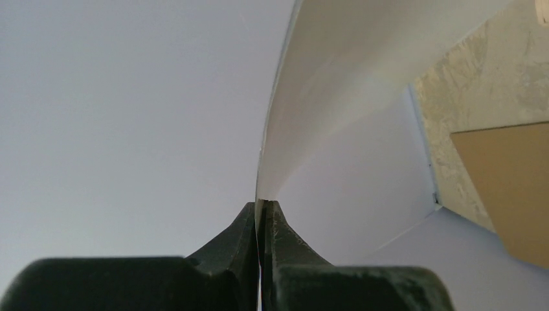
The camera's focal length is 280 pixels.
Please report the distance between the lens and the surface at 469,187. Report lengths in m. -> 0.619 m
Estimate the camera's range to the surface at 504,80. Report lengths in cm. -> 42.9 cm
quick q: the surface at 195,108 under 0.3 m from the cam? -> nope
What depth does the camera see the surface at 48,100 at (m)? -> 0.449 m
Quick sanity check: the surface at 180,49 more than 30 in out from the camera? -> nope
